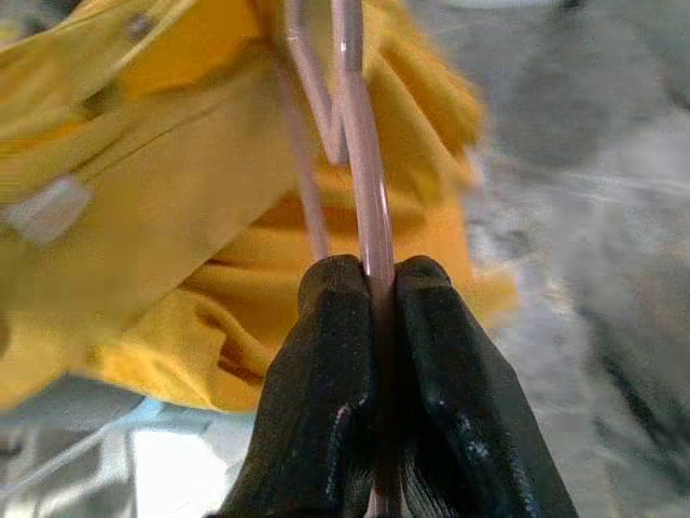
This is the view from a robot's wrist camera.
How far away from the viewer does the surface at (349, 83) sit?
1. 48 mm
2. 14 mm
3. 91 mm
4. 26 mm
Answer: 3. 91 mm
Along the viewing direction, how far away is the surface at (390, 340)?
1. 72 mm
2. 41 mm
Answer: 1. 72 mm
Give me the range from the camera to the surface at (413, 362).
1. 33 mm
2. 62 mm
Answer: 2. 62 mm
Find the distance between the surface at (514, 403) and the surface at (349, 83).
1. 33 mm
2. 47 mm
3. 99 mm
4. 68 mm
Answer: 4. 68 mm
